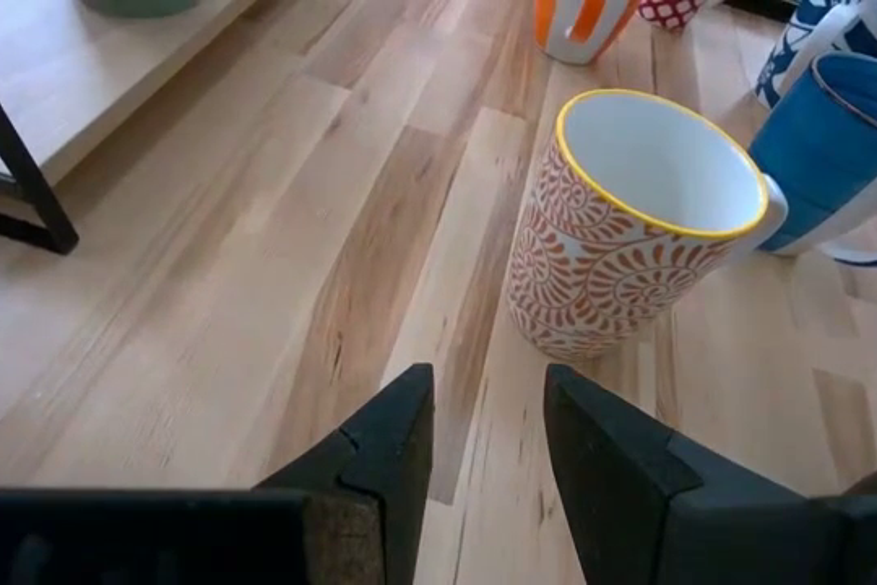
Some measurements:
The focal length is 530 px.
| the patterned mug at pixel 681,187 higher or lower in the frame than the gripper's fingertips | Higher |
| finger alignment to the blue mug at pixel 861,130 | 0.20 m to the right / 0.04 m up |
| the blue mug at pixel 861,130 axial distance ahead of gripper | 0.18 m |
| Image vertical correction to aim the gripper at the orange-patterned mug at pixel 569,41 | Up |
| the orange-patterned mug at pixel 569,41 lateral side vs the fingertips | Right |
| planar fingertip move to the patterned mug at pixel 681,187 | 0.09 m to the right / 0.02 m up |
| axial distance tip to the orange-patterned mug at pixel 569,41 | 0.37 m |
